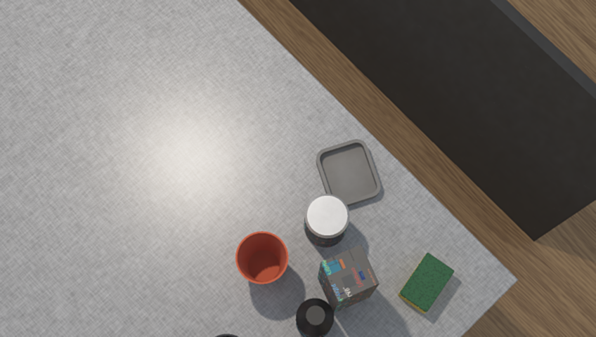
Of the spot at pixel <391, 144> and the sponge at <426, 283>, the more remote from the camera is the spot at pixel <391, 144>.
The distance of the box at <347, 278> from the tray at <348, 172> is about 0.29 metres.
The distance from the camera to the cup at <261, 257> is 1.75 metres.
